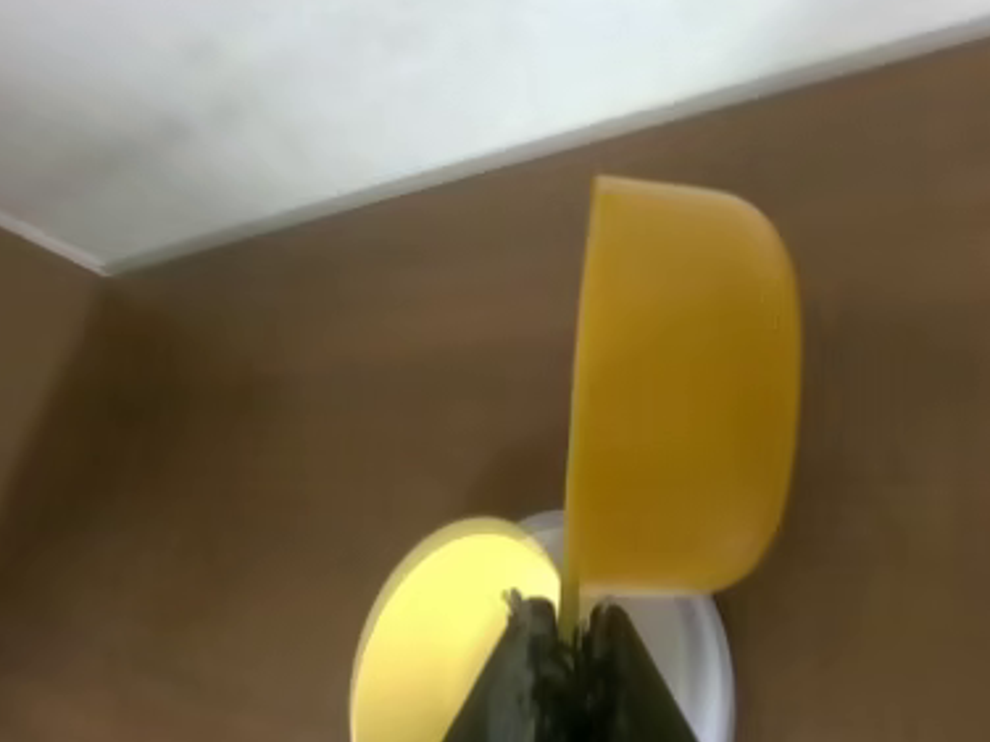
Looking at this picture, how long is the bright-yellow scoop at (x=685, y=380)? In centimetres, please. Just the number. 4.8
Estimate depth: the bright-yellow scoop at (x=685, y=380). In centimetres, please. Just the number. 9.4
